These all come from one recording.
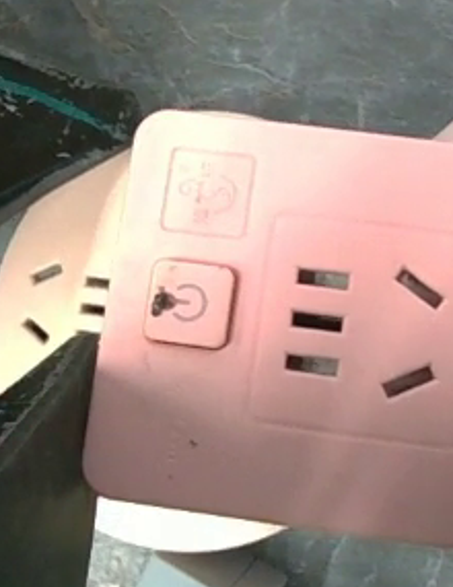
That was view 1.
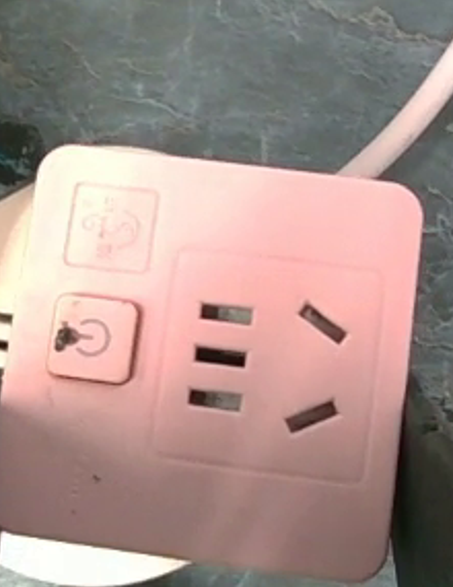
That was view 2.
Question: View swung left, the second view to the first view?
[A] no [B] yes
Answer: [B] yes

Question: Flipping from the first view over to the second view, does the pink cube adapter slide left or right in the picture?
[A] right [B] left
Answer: [B] left

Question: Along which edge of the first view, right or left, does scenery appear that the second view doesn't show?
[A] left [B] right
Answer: [A] left

